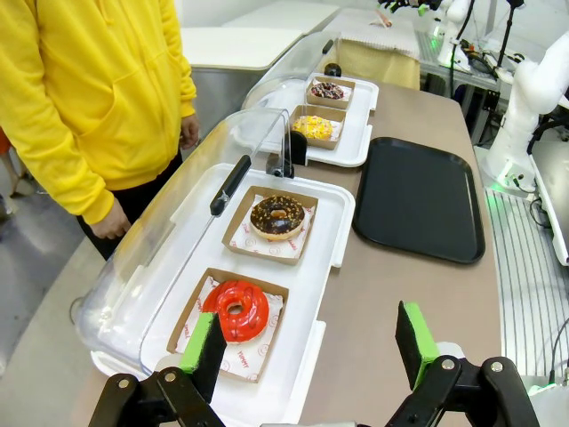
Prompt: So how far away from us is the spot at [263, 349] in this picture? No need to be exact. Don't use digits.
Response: seventeen inches

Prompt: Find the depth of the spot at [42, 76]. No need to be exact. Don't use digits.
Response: fourteen inches

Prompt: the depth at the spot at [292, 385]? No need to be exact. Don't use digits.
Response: fifteen inches

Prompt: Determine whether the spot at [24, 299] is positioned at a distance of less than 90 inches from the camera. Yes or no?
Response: yes

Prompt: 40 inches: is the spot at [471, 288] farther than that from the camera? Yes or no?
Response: no

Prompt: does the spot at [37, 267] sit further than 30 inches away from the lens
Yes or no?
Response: yes

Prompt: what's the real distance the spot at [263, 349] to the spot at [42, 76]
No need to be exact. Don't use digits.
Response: twenty-one inches

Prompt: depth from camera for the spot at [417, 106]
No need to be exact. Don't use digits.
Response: thirty-six inches

